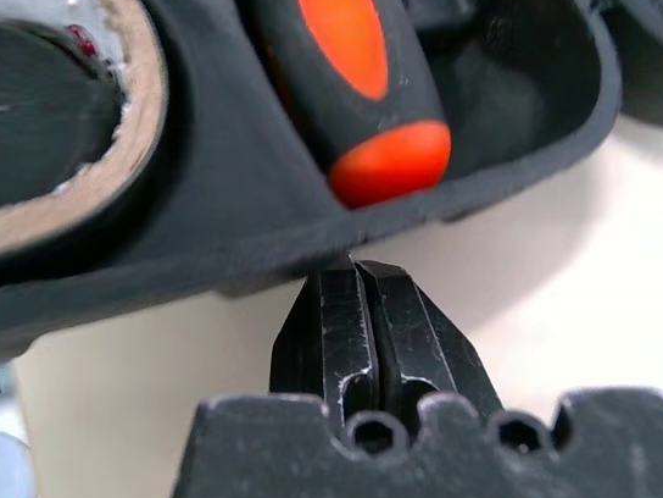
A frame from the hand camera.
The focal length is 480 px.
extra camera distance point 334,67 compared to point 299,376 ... 2.5 cm
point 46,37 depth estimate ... 8.8 cm
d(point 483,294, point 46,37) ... 10.1 cm
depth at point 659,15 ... 11.4 cm
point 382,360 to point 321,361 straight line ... 0.9 cm
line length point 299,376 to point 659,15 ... 11.7 cm
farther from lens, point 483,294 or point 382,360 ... point 483,294
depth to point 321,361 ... 6.4 cm
